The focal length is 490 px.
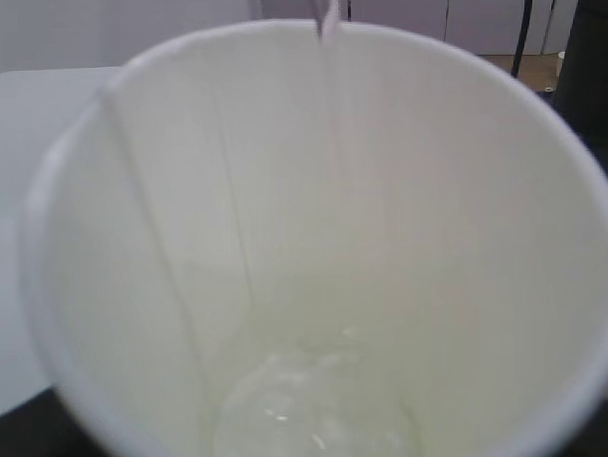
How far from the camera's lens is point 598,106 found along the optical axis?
1.187ft

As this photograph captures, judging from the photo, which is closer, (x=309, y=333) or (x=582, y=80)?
(x=309, y=333)

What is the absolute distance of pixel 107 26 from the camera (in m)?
0.79

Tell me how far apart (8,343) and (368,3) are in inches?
63.94

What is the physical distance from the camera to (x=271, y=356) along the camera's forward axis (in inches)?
6.53

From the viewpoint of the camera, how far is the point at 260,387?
160mm

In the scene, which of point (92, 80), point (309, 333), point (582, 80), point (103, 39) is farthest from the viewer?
point (103, 39)

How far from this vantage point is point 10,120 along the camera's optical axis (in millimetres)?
501

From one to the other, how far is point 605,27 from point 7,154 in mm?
497

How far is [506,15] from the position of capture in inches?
64.35

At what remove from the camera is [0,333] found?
0.986 ft

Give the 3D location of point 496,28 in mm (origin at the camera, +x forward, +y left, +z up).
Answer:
(1675, -661, 689)

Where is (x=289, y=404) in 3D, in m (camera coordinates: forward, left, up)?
(0.157, 0.005, -0.055)

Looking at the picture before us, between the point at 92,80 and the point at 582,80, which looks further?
the point at 92,80

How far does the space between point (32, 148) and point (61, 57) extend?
0.36m

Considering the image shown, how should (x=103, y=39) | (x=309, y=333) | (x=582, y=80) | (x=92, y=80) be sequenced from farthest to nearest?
(x=103, y=39)
(x=92, y=80)
(x=582, y=80)
(x=309, y=333)

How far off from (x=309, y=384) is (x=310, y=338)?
0.01 metres

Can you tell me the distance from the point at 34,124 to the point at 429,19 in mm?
1496

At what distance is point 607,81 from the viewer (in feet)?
1.15

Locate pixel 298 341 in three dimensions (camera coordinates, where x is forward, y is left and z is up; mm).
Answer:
(167, 2, -38)

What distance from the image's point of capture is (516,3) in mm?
1601
